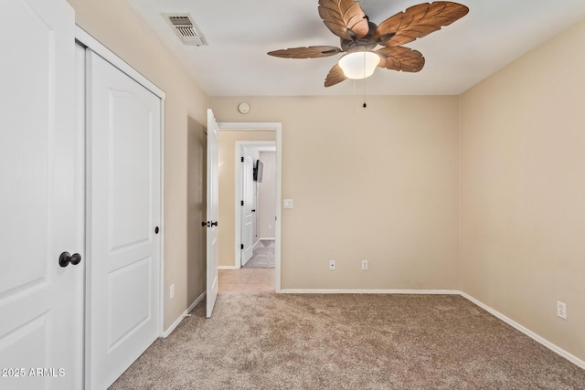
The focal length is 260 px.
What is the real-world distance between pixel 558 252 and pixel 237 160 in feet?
12.8

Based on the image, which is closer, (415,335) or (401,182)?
(415,335)

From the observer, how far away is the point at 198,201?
9.85ft

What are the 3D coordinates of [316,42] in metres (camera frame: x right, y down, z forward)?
(0.20, -1.26, 2.14)

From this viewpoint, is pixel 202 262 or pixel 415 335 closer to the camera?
pixel 415 335

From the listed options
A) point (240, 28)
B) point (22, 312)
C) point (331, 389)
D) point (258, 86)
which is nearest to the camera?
point (22, 312)

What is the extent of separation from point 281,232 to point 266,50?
2.01 meters

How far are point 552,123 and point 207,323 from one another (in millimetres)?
3437

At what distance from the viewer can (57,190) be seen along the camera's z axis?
113 cm

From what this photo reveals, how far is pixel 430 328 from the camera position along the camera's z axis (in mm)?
2408

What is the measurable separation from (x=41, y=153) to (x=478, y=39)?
291 centimetres

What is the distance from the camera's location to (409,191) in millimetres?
3307

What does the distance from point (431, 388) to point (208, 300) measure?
1.94m

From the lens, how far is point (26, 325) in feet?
3.32

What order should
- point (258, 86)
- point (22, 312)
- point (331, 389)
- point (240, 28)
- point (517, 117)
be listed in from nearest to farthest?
point (22, 312), point (331, 389), point (240, 28), point (517, 117), point (258, 86)

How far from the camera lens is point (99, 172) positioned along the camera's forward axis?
1504 millimetres

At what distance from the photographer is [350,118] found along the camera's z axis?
3.31 m

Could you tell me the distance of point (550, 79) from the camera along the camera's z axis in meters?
2.10

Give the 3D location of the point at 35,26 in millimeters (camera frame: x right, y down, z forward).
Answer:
(-1012, -665, 1024)

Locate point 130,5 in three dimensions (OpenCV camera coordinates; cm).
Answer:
(-107, -125, 171)

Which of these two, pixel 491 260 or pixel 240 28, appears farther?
pixel 491 260

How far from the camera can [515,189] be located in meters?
2.44

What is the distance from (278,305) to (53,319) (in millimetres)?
2096
